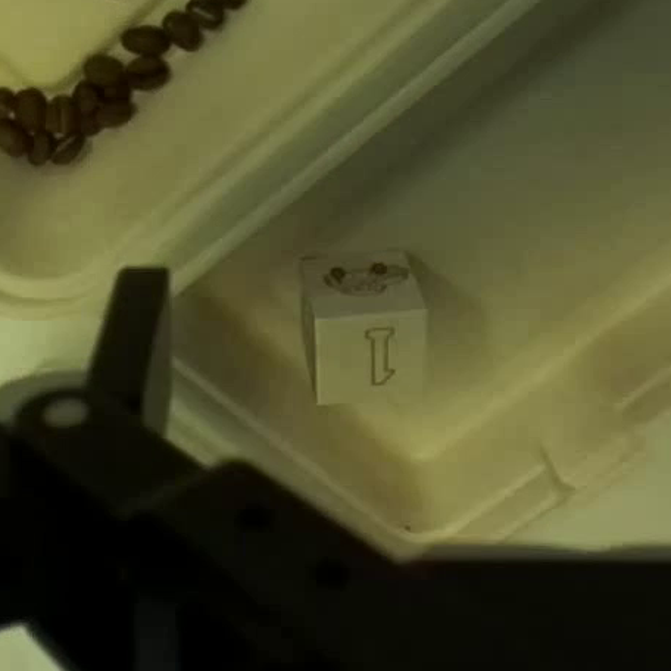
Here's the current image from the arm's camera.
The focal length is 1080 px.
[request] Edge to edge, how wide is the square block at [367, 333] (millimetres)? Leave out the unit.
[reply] 33
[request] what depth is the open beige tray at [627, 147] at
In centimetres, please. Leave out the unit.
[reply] 30
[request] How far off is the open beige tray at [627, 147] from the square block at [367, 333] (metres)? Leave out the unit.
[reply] 0.09
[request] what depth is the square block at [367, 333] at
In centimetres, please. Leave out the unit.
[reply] 28
